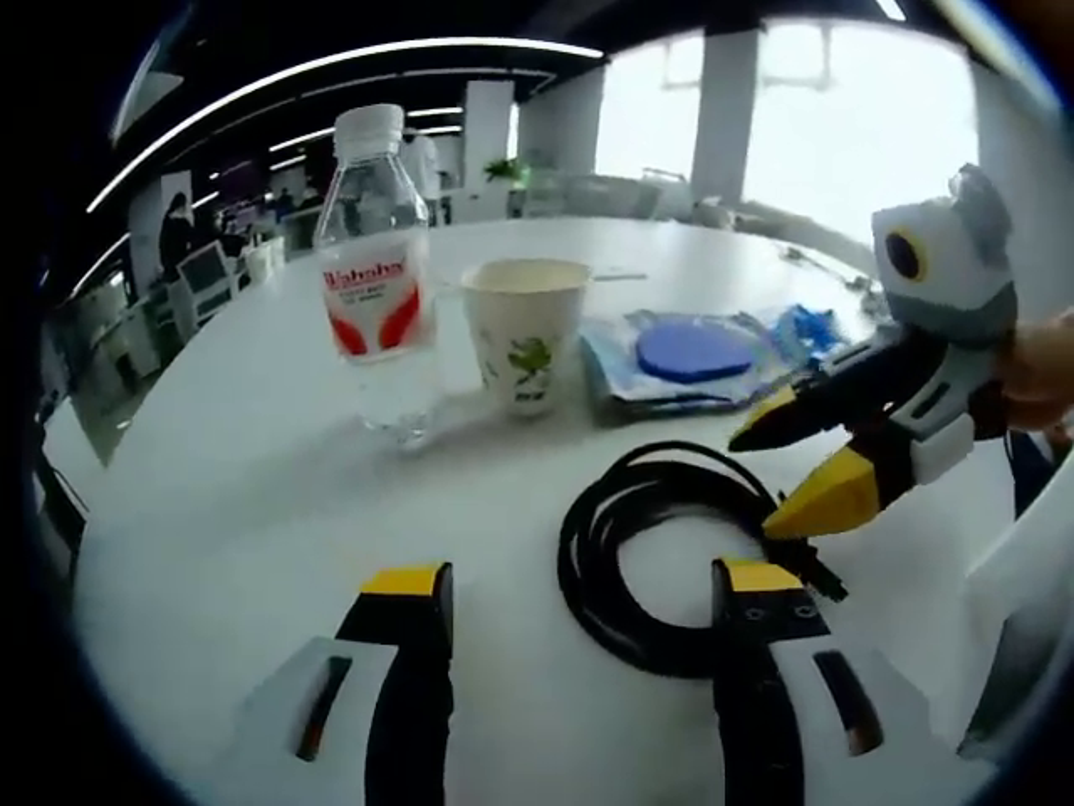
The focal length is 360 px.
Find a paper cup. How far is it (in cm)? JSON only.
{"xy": [524, 303], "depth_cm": 16.0}
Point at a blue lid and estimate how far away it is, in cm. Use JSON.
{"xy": [677, 351], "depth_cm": 26.4}
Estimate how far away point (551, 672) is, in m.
0.102
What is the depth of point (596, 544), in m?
0.137
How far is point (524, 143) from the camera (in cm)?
412.2
